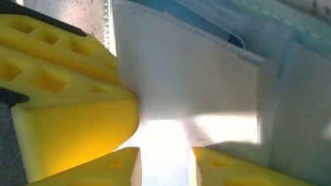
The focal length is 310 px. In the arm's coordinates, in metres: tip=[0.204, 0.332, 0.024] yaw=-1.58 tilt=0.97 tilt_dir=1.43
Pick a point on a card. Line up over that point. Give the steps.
Card: at (168, 1)
Going straight down, the gripper lands at: (187, 152)
Error right in the image ≈ -0.014 m
Error up in the image ≈ 0.046 m
Image right, in the arm's axes = (cos(yaw), sin(yaw)) = (cos(-1.58), sin(-1.58)) = (-0.009, -1.000)
Image up, in the arm's axes = (-sin(yaw), cos(yaw)) = (1.000, -0.009)
Move = error right × image right + error up × image up = -0.014 × (-0.009, -1.000) + 0.046 × (1.000, -0.009) = (0.046, 0.014) m
Goal = tip + move = (0.204, 0.332) + (0.046, 0.014) = (0.250, 0.346) m
Distance to move = √(0.046² + 0.014²) = 0.048 m
Lined up before the move (within 0.02 m)? 0.048 ≥ 0.02, so no
